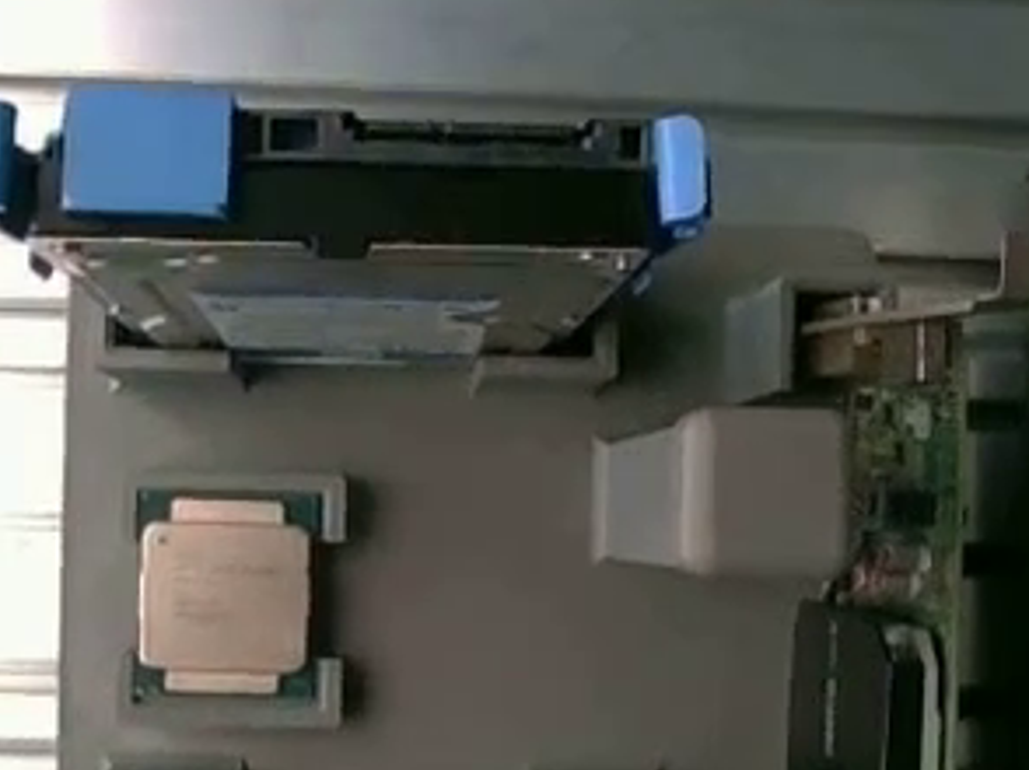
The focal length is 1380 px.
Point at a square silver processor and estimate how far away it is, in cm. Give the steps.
Position in the image: (225, 593)
Opposite edges: (222, 690), (227, 518)
Span in the image = √((227 - 222)² + (690 - 518)²) = 172 px
Physical span ≈ 4.4 cm
Distance = focal length · physical span / span in the image = 1380 · 4.4 / 172 = 35.3 cm
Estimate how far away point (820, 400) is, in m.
0.35
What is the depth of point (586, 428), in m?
0.37
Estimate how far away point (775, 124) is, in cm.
38.4
